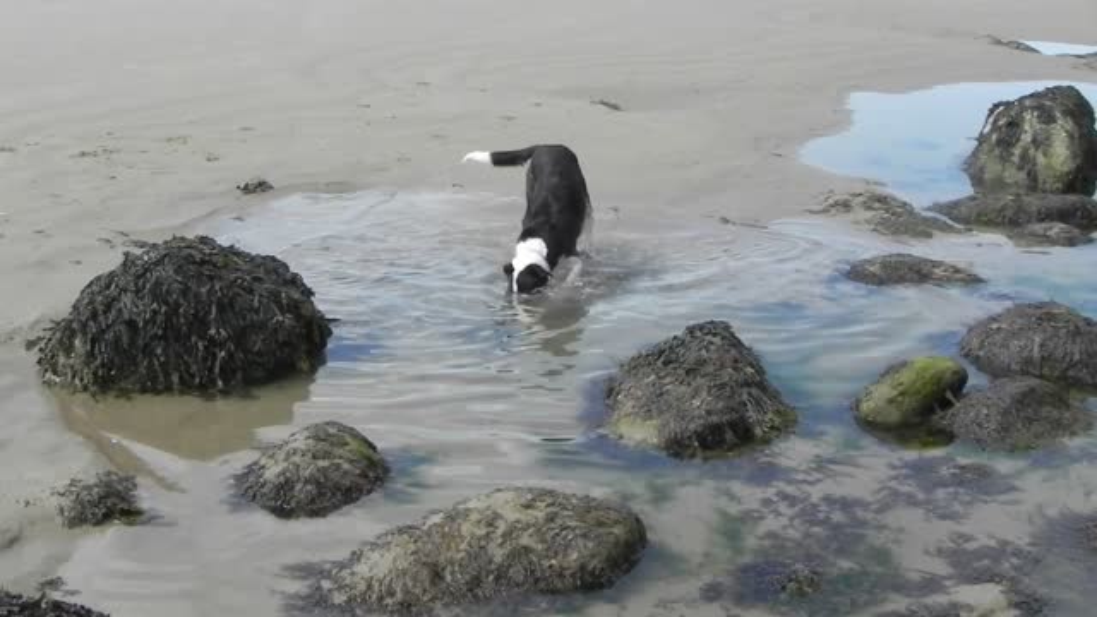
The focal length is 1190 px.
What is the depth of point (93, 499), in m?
4.56
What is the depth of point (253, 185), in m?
9.29
